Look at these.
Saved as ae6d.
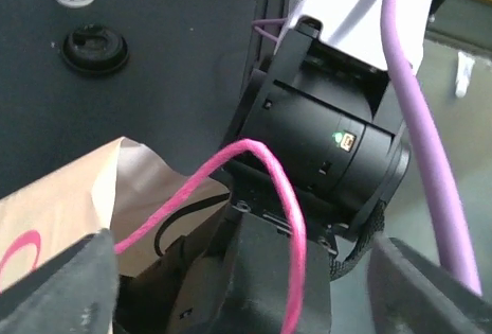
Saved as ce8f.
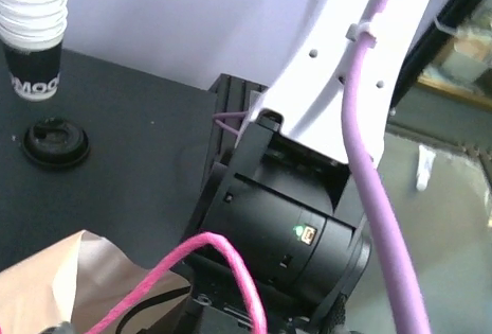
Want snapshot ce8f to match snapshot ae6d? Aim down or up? down
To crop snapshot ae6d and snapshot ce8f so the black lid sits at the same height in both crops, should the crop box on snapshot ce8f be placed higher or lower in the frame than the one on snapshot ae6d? lower
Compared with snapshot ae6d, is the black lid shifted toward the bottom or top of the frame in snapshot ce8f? bottom
